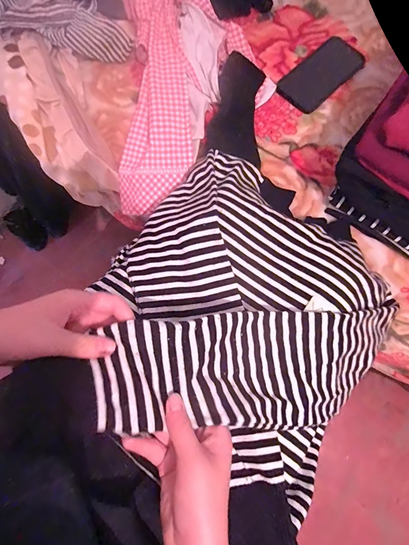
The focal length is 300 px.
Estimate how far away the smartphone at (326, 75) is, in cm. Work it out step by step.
Edges: (290, 102), (353, 47)
Real size parallel to the image plane ≈ 14.7 cm
Size in the image = √((353 − 290)² + (102 − 47)²) = 84 px
Distance from the camera = focal length × real size / size in the image = 300 × 14.7 / 84 = 52.5 cm
